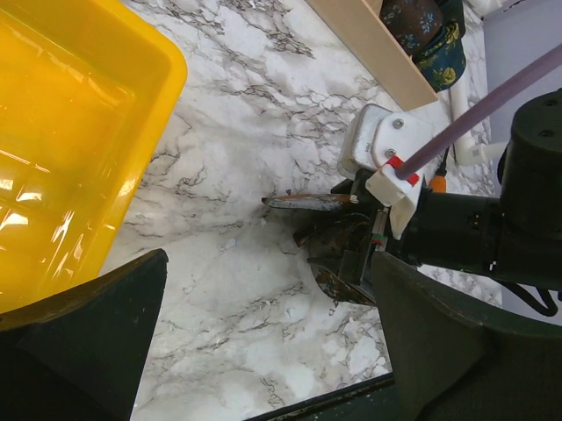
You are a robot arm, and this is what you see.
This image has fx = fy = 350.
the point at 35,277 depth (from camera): 0.212 m.
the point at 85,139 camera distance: 0.236 m.
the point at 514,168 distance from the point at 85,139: 0.266 m.
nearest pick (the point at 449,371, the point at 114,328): The point at 449,371.
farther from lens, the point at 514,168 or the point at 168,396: The point at 168,396.
